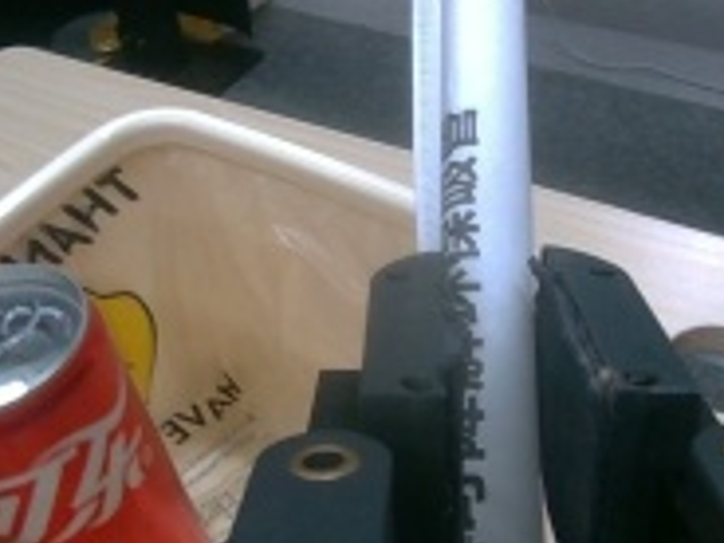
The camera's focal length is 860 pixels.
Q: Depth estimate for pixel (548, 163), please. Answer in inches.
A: It's about 59.2 inches away.
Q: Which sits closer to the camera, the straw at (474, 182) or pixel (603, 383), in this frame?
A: Closer: pixel (603, 383)
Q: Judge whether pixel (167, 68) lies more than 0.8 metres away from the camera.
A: yes
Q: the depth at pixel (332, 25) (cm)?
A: I'd say 189.4 centimetres.
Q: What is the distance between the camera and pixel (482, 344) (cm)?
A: 9.3 centimetres, roughly.
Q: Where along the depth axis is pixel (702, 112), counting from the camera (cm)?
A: 157.2 centimetres from the camera.
